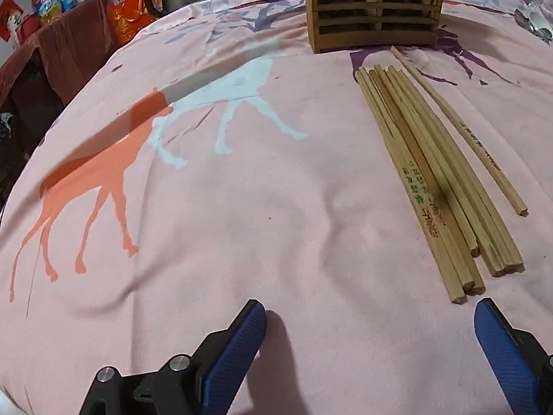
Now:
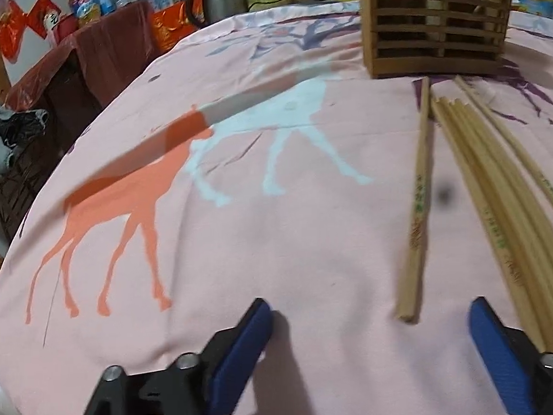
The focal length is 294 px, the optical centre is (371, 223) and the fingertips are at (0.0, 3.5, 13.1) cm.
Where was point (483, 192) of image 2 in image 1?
[405, 139]
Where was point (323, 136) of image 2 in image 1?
[267, 104]
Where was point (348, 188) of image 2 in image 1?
[286, 143]
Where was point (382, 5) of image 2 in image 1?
out of view
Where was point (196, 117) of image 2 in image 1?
[157, 97]
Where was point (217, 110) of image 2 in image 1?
[176, 89]
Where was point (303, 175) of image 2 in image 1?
[249, 136]
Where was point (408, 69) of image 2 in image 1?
[347, 43]
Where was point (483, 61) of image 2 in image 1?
[420, 32]
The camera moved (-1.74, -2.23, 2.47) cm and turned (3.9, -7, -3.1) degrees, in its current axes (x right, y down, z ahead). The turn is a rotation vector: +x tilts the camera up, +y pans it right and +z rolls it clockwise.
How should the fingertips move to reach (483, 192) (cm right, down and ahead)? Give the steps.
Match in image 1: (405, 139)
Lens distortion: too large to triangulate
Estimated depth: about 16.2 cm
Right of the camera: about 6.5 cm
Down from the camera: about -1.9 cm
Offset = (right, down, depth) - fingertips = (6.5, -1.9, 16.2) - (0.0, 3.5, 13.1) = (6.5, -5.4, 3.1) cm
Would the fingertips close on that exact spot? no
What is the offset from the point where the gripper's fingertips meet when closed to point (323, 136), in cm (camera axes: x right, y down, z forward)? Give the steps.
Match in image 1: (267, 104)
Lens distortion: too large to triangulate
Estimated depth: about 19.8 cm
Right of the camera: about -3.4 cm
Down from the camera: about -6.1 cm
Offset = (right, down, depth) - fingertips = (-3.4, -6.1, 19.8) - (0.0, 3.5, 13.1) = (-3.4, -9.6, 6.7) cm
Would the fingertips close on that exact spot? no
